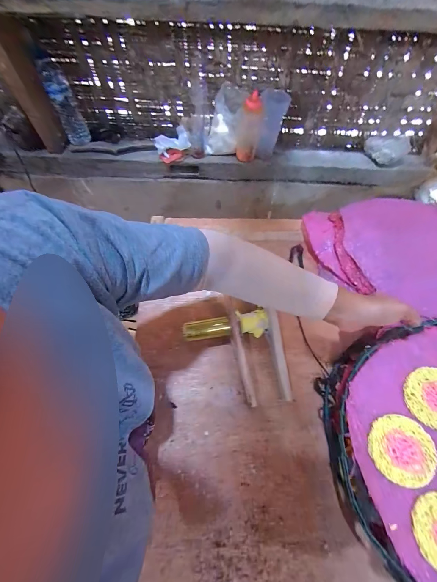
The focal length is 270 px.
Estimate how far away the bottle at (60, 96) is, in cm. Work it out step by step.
Opposite edges: (44, 58), (84, 145)
Actual span ≈ 26.8 cm
Span in the image = sqrt((84 - 44)^2 + (145 - 58)^2) = 96 px
Depth = focal length * actual span / span in the image = 270 * 26.8 / 96 = 75.4 cm
